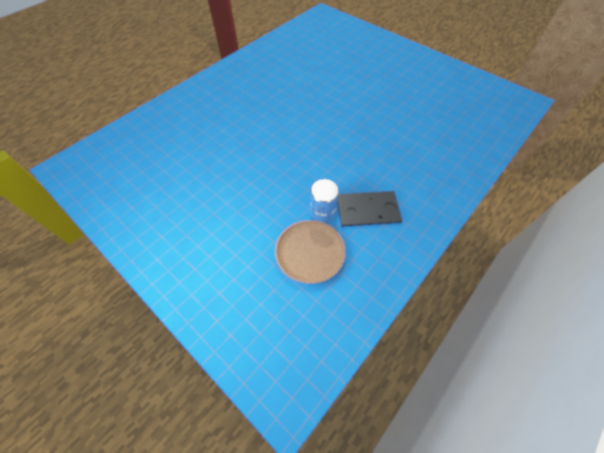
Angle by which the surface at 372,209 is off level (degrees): 0
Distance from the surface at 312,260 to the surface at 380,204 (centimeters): 26.8
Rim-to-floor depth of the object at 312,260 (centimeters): 1.6
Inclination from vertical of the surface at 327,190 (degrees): 90
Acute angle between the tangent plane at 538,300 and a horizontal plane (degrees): 90
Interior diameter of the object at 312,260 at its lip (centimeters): 17.7
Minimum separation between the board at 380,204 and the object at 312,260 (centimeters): 3.1
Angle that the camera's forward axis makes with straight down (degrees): 31
